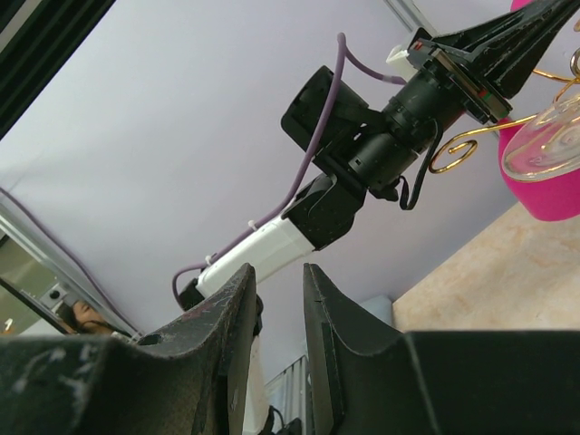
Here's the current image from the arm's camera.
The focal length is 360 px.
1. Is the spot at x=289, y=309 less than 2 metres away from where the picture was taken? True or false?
true
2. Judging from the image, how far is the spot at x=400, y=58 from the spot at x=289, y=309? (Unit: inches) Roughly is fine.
28 inches
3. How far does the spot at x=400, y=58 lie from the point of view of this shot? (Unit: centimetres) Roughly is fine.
36 centimetres
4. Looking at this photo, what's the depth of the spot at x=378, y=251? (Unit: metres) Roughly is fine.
0.89 metres
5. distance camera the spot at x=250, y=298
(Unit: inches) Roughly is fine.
5 inches
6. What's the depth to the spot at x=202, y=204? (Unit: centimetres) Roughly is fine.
87 centimetres
